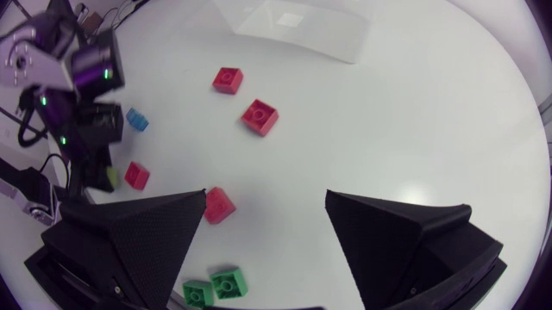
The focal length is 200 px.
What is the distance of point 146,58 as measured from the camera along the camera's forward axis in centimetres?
36.9

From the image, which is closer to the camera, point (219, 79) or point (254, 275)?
point (254, 275)

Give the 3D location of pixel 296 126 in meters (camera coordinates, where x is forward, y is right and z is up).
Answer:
(0.235, 0.034, 0.023)

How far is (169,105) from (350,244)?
316 millimetres

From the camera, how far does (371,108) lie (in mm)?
223

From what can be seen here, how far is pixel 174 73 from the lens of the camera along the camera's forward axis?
0.318 m

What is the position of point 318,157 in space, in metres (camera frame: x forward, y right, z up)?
(0.218, 0.057, -0.014)

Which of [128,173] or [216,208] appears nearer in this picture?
[216,208]

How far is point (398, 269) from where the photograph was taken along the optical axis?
0.042m

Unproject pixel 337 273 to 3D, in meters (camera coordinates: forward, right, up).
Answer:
(0.170, 0.075, -0.140)

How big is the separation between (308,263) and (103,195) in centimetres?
37.2

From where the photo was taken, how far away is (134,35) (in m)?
0.447

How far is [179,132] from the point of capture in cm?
26.9

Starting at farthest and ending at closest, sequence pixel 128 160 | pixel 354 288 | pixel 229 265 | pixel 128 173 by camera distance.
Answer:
pixel 128 160
pixel 128 173
pixel 229 265
pixel 354 288

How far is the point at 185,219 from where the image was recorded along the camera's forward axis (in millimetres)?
78

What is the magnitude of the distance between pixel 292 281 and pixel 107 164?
1.032 ft

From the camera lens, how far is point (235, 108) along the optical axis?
0.262 metres

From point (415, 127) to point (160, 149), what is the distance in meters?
0.362

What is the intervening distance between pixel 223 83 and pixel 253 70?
50mm

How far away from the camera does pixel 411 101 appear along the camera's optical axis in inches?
8.42

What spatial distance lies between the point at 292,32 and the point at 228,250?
0.338m

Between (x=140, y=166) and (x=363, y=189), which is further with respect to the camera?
(x=140, y=166)

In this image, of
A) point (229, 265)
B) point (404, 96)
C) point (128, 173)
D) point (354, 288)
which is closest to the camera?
point (354, 288)
